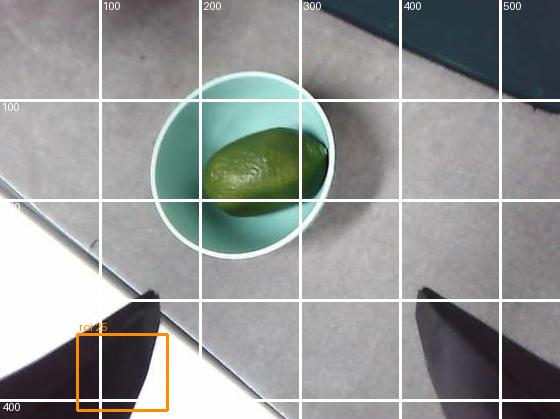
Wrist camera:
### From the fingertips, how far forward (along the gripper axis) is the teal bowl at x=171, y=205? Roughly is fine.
171 mm.

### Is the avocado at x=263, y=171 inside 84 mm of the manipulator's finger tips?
No.

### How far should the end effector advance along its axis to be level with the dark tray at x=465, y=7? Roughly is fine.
244 mm.

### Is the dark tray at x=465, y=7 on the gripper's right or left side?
Right.

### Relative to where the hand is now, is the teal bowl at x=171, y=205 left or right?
Left.

